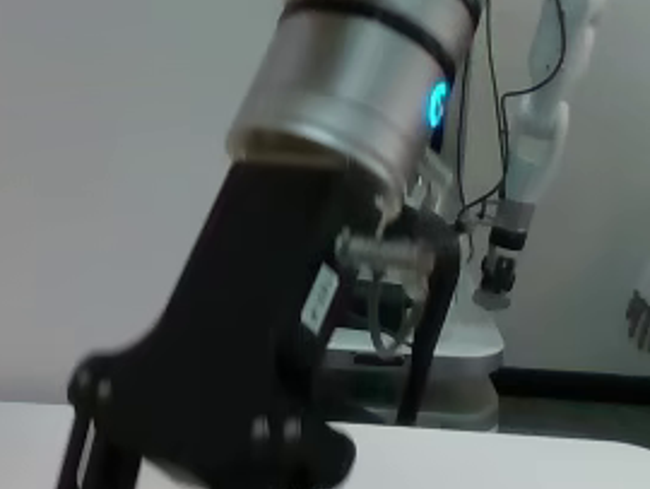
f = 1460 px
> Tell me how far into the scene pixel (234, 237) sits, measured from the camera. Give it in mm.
471 mm
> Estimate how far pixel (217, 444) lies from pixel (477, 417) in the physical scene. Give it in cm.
208.6 cm
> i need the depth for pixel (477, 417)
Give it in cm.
249.9 cm
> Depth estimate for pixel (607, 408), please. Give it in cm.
297.3 cm
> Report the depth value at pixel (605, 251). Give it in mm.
2813 mm
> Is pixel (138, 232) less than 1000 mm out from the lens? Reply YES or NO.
YES
